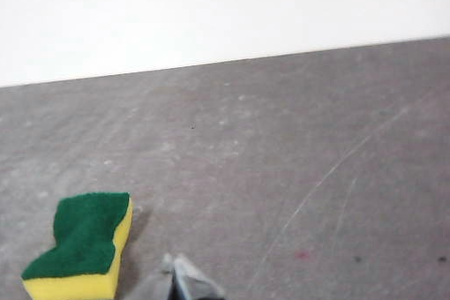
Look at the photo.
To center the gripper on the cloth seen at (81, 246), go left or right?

Left

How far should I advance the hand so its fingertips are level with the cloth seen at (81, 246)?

About 14.9 centimetres

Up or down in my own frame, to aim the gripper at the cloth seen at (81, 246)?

Down

